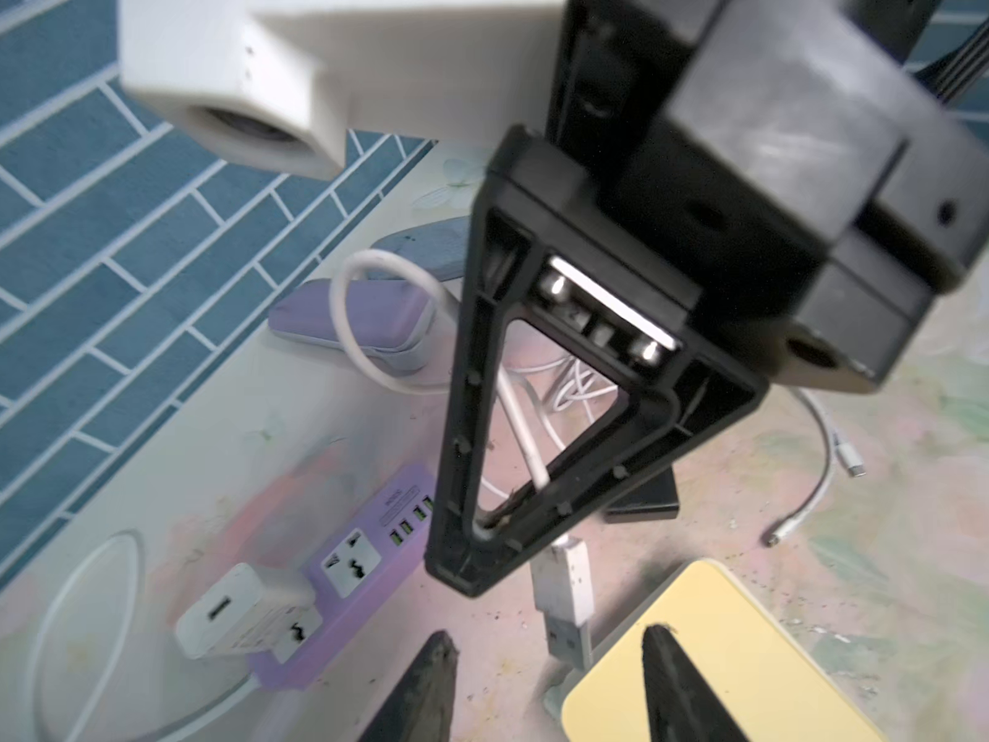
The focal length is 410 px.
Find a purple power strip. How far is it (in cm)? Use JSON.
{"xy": [377, 519], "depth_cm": 30.1}
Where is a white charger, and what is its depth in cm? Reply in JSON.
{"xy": [241, 616], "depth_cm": 22.8}
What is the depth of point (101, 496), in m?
0.377
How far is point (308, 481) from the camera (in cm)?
35.8
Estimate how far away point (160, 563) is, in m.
0.339
